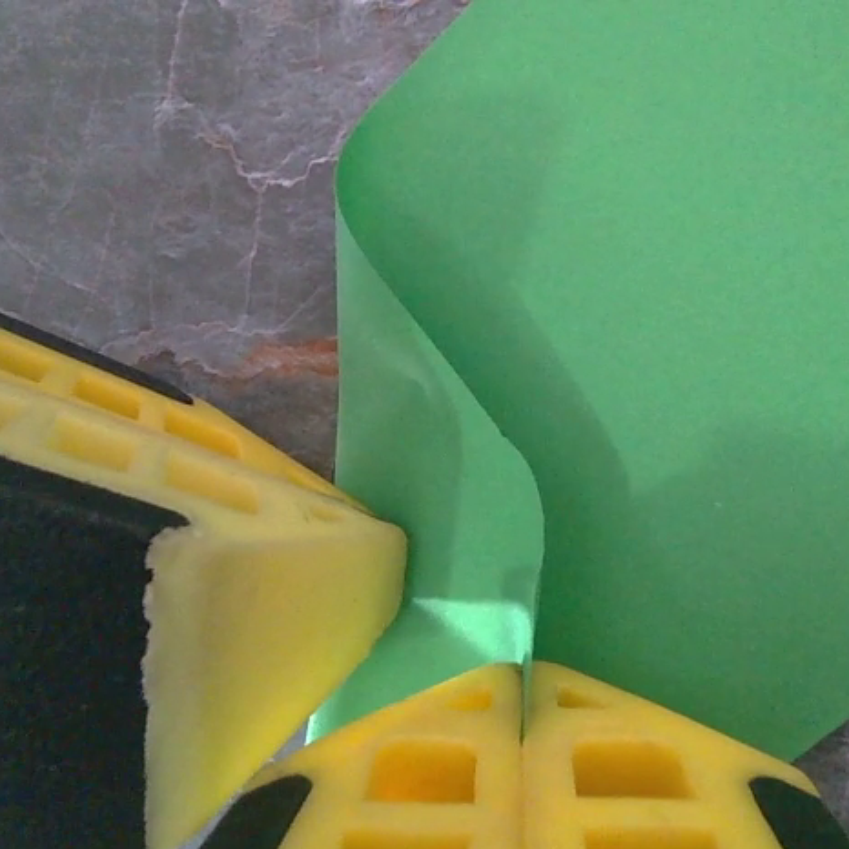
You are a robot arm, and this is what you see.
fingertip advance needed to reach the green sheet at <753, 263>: 2.0 centimeters
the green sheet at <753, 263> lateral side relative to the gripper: Right
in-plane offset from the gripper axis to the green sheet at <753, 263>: 2.8 centimeters right, 5.3 centimeters up
